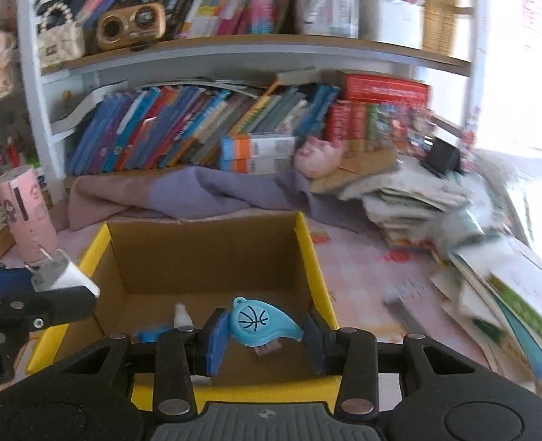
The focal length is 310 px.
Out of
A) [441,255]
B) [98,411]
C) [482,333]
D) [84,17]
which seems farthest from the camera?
[84,17]

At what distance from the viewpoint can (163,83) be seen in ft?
2.018

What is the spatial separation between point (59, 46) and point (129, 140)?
0.285 metres

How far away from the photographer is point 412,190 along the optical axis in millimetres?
476

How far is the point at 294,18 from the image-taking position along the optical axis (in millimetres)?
539

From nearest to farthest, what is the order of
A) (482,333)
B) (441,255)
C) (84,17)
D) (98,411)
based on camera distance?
(98,411), (482,333), (441,255), (84,17)

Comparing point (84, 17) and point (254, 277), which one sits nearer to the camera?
point (254, 277)

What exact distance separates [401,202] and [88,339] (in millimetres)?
480

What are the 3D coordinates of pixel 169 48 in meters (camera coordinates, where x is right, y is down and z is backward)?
(-0.189, -0.329, -0.505)

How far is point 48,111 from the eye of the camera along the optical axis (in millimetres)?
557

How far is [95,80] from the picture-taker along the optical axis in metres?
0.737

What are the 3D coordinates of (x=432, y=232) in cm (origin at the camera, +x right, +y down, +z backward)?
(25.2, 1.5, -44.0)

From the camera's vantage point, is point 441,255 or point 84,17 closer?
point 441,255

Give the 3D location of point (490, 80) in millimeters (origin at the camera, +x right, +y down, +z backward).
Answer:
(744, -489, -786)

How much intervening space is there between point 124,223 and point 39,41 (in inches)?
20.45

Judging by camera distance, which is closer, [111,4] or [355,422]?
[355,422]

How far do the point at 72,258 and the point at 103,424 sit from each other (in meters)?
0.529

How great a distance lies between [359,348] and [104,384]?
70 millimetres

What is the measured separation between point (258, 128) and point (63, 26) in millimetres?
497

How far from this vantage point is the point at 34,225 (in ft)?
1.410

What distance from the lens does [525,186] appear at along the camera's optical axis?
0.726m

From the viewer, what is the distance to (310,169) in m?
0.595

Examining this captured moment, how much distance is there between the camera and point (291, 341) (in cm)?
33.7
